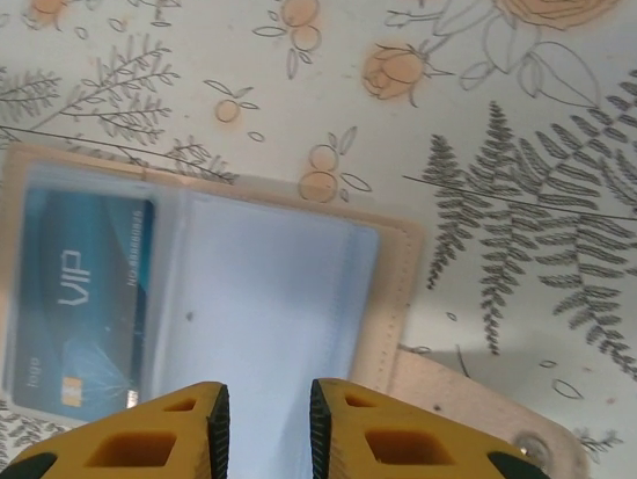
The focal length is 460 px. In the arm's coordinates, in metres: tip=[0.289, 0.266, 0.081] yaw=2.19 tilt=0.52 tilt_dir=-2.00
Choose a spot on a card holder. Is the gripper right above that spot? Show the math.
Card holder: at (396, 296)
Spot straight below the gripper: (323, 334)
Gap right in the image ≈ 0.024 m
Gap up in the image ≈ 0.013 m
Image right, in the arm's axes = (cos(yaw), sin(yaw)) = (cos(2.19), sin(2.19)) = (-0.580, 0.814)
Image up, in the arm's axes = (-sin(yaw), cos(yaw)) = (-0.814, -0.580)
Move = gap right · image right + gap up · image up = 0.024 · (-0.580, 0.814) + 0.013 · (-0.814, -0.580) = (-0.025, 0.012) m
Goal = tip + move = (0.289, 0.266) + (-0.025, 0.012) = (0.264, 0.278) m
Distance to move = √((-0.025)² + 0.012²) = 0.028 m
Lined up (within 0.02 m)? 0.028 ≥ 0.02, so no
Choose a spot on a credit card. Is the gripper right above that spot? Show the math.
Credit card: at (81, 296)
Spot straight below the gripper: (323, 334)
Gap right in the image ≈ -0.091 m
Gap up in the image ≈ 0.012 m
Image right, in the arm's axes = (cos(yaw), sin(yaw)) = (cos(2.19), sin(2.19)) = (-0.580, 0.814)
Image up, in the arm's axes = (-sin(yaw), cos(yaw)) = (-0.814, -0.580)
Move = gap right · image right + gap up · image up = -0.091 · (-0.580, 0.814) + 0.012 · (-0.814, -0.580) = (0.043, -0.081) m
Goal = tip + move = (0.289, 0.266) + (0.043, -0.081) = (0.332, 0.185) m
Distance to move = √(0.043² + (-0.081)²) = 0.092 m
Lined up (within 0.02 m)? 0.092 ≥ 0.02, so no
